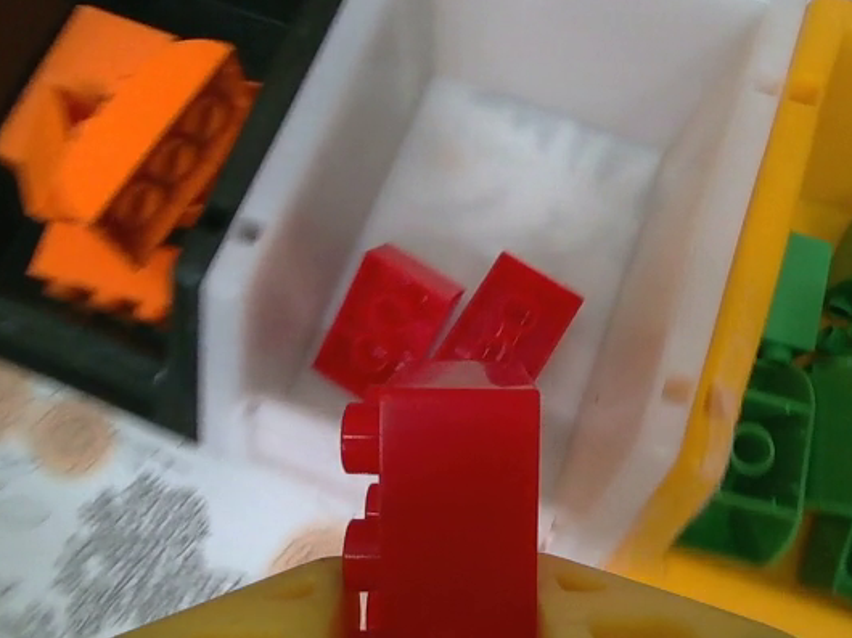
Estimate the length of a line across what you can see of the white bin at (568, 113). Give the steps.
Physical span ≈ 12.0 cm
Edges: (270, 153), (724, 282)
Span in pixels = sqrt((724 - 270)^2 + (282 - 153)^2) = 472 px
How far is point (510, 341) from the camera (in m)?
0.205
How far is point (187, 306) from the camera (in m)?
0.159
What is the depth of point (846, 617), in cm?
16.8
